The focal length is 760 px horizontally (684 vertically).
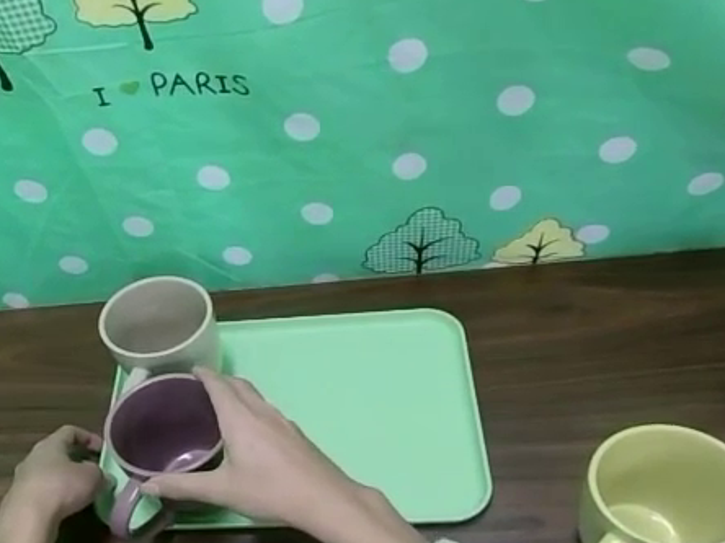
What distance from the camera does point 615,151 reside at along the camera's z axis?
24.88 inches

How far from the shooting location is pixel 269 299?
2.436 feet

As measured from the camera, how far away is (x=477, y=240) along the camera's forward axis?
70.7cm

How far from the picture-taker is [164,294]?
0.581m

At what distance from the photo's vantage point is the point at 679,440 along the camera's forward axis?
0.471 metres

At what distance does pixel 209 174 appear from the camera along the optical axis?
24.61 inches

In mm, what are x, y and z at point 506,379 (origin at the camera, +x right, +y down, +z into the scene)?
(114, 98, 630)

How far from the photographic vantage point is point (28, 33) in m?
0.509

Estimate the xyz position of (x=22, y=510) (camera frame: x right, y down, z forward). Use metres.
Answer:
(-0.217, 0.170, 0.448)

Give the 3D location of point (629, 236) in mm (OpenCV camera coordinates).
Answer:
(232, -30, 724)

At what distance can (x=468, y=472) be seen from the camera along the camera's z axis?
22.40 inches

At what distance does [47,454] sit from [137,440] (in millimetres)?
66

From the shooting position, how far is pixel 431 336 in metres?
0.668
